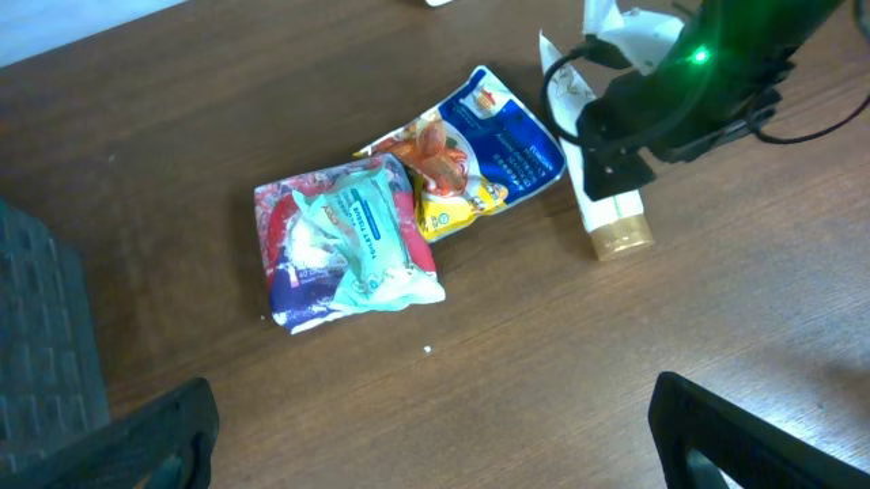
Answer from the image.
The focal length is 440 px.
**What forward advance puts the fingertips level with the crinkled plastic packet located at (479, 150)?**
0.344 meters from the fingertips.

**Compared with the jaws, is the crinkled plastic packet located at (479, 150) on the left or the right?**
For the crinkled plastic packet located at (479, 150), it's right.

